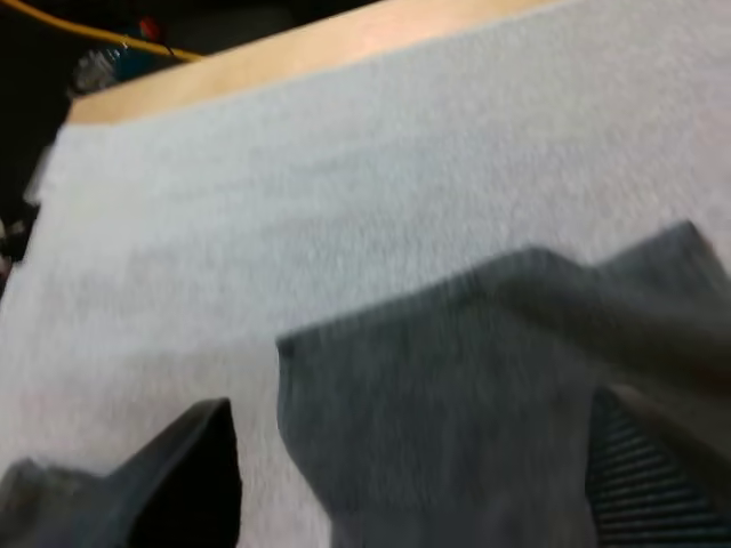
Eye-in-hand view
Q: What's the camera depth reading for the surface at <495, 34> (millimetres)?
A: 475
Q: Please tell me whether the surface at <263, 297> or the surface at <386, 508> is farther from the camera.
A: surface at <263, 297>
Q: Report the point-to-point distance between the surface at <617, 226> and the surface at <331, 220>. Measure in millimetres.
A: 202
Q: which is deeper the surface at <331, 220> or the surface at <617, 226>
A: surface at <331, 220>
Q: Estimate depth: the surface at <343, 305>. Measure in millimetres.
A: 471
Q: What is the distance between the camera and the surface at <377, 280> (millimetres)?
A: 463
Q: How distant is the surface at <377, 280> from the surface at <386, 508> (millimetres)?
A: 145
